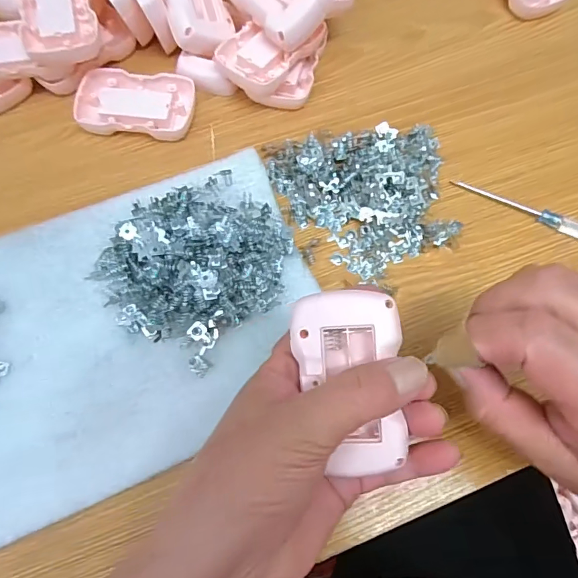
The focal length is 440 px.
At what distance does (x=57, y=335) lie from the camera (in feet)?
0.929

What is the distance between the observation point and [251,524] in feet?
0.550

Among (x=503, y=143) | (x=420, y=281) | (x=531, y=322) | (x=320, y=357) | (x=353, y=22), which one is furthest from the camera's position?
(x=353, y=22)

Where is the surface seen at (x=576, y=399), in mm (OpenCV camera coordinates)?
(102, 39, 156)

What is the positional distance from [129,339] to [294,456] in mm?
156

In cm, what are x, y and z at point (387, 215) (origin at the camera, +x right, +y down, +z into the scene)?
(7.1, -5.3, 31.4)

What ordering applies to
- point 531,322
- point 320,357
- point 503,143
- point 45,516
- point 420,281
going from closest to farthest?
point 531,322 → point 320,357 → point 45,516 → point 420,281 → point 503,143

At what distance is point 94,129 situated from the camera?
0.341m

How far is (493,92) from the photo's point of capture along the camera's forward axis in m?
0.366

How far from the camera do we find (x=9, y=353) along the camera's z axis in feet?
0.919

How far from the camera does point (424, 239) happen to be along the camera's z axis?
0.315 m

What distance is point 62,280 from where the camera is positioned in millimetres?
296

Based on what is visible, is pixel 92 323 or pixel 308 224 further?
pixel 308 224

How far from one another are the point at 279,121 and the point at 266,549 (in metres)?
0.299

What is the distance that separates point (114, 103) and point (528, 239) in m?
0.334

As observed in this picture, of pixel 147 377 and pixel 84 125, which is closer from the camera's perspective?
pixel 147 377

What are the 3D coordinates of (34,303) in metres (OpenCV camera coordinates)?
(-0.168, 0.010, 0.290)

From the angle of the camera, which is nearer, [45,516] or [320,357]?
[320,357]

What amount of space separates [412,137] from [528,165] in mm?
98

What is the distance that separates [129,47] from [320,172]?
20.4 cm

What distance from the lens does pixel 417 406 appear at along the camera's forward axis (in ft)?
0.658

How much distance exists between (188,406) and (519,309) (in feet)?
0.618

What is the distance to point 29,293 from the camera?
293mm
